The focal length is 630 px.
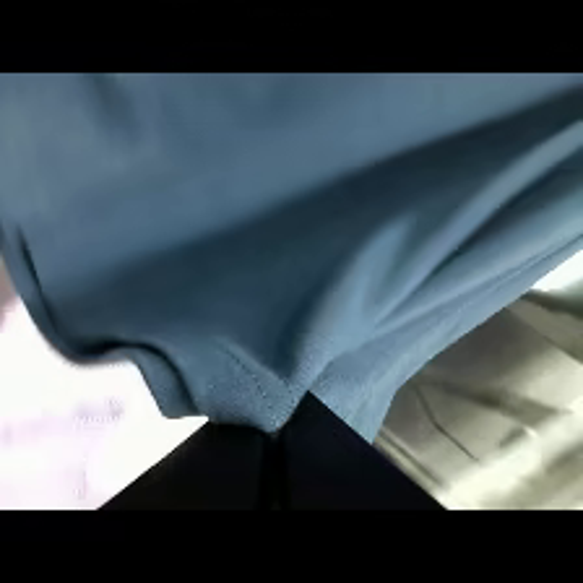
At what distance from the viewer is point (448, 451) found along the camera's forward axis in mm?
436

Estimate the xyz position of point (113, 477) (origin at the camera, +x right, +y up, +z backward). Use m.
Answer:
(-0.072, -0.081, -0.286)

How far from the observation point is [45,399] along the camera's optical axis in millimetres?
254

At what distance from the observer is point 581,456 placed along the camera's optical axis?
0.53 metres

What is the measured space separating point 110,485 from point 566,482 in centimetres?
40.9

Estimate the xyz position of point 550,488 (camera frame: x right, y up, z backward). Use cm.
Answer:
(23.2, -15.5, -52.0)

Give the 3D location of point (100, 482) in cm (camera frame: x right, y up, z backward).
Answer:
(-7.8, -8.2, -28.3)

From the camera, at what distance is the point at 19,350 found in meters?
0.24

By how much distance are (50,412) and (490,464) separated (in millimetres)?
336

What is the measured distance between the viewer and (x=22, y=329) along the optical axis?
0.780 feet

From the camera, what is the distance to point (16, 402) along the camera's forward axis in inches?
9.76

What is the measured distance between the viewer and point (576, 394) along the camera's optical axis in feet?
1.60

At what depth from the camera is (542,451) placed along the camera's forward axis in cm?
49.3

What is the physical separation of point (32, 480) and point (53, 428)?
0.084 feet

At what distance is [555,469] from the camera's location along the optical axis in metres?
0.51
